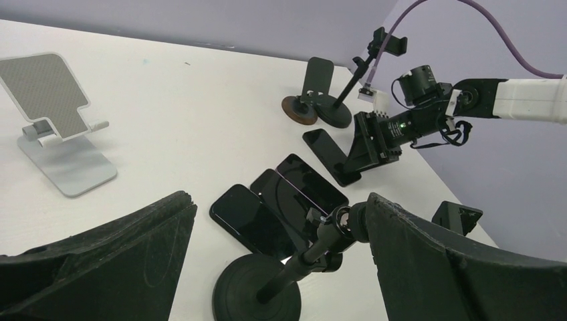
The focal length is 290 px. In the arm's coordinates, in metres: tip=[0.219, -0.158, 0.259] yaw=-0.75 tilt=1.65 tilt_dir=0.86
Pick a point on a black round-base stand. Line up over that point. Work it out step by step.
Black round-base stand: at (237, 307)
Where the gripper would land: below the image
Offset right in the image ≈ 0.050 m
Offset up in the image ≈ 0.020 m
Image right, in the arm's axes = (cos(yaw), sin(yaw)) = (cos(-0.75), sin(-0.75)) = (0.732, -0.682)
Image up, in the arm's axes = (-sin(yaw), cos(yaw)) = (0.682, 0.732)
Move = offset right × image right + offset up × image up = 0.050 × (0.732, -0.682) + 0.020 × (0.682, 0.732) = (0.050, -0.019) m
Goal = tip + move = (0.219, -0.158) + (0.050, -0.019) = (0.269, -0.177) m
Distance to move = √(0.050² + (-0.019)²) = 0.053 m
Lined up to begin with (within 0.02 m)? 0.053 ≥ 0.02, so no
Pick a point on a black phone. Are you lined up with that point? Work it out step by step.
Black phone: at (239, 212)
Where the gripper would land: below the image
Offset right in the image ≈ 0.038 m
Offset up in the image ≈ 0.154 m
Image right, in the arm's axes = (cos(yaw), sin(yaw)) = (cos(-0.75), sin(-0.75)) = (0.732, -0.682)
Image up, in the arm's axes = (-sin(yaw), cos(yaw)) = (0.682, 0.732)
Move = offset right × image right + offset up × image up = 0.038 × (0.732, -0.682) + 0.154 × (0.682, 0.732) = (0.133, 0.087) m
Goal = tip + move = (0.219, -0.158) + (0.133, 0.087) = (0.352, -0.071) m
Distance to move = √(0.133² + 0.087²) = 0.159 m
Lined up (within 0.02 m)? 0.159 ≥ 0.02, so no
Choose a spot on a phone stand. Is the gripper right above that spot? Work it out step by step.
Phone stand: at (40, 83)
Where the gripper would land: below the image
Offset right in the image ≈ -0.221 m
Offset up in the image ≈ 0.182 m
Image right, in the arm's axes = (cos(yaw), sin(yaw)) = (cos(-0.75), sin(-0.75)) = (0.732, -0.682)
Image up, in the arm's axes = (-sin(yaw), cos(yaw)) = (0.682, 0.732)
Move = offset right × image right + offset up × image up = -0.221 × (0.732, -0.682) + 0.182 × (0.682, 0.732) = (-0.038, 0.284) m
Goal = tip + move = (0.219, -0.158) + (-0.038, 0.284) = (0.181, 0.126) m
Distance to move = √((-0.038)² + 0.284²) = 0.287 m
Lined up (within 0.02 m)? 0.287 ≥ 0.02, so no
